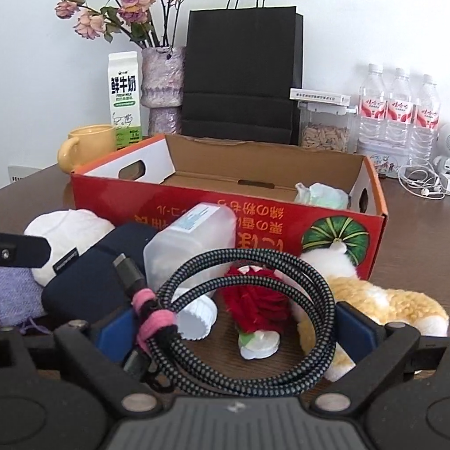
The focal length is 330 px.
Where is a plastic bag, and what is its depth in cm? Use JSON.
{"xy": [319, 195], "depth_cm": 34.0}
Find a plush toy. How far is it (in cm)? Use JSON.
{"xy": [415, 309], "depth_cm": 18.0}
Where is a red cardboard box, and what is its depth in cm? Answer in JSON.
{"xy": [142, 195], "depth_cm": 31.2}
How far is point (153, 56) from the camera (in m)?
0.669
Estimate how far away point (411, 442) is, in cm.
4.1
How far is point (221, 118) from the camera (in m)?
0.699
